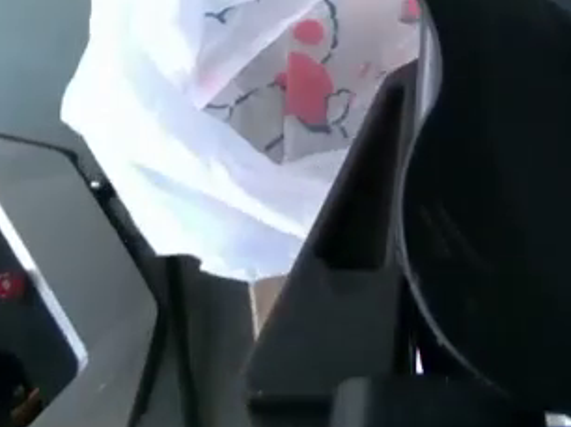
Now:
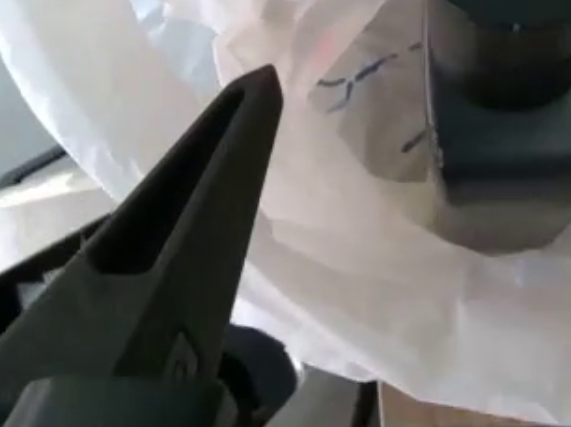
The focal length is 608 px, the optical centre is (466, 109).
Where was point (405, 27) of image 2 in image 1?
[263, 71]
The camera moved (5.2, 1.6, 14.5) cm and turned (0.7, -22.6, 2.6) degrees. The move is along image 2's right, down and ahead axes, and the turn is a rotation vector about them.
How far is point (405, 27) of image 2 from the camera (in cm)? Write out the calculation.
In image 1: (263, 71)
Lens distortion: small
Corrected for the turn = (263, 71) rotated by (-0.7, 22.6, -2.6) degrees = (509, 84)
Shift in x = 509 − 405 = 104 px
Pixels from centre = 509 − 466 = 43 px
Depth = (focal length × move right − pixels from centre × move ahead) / shift = (608 × 5.2 − 43 × 14.5) / 104 = (3161.6 − 623.5) / 104 = 2538.1 / 104 = 24.4 cm
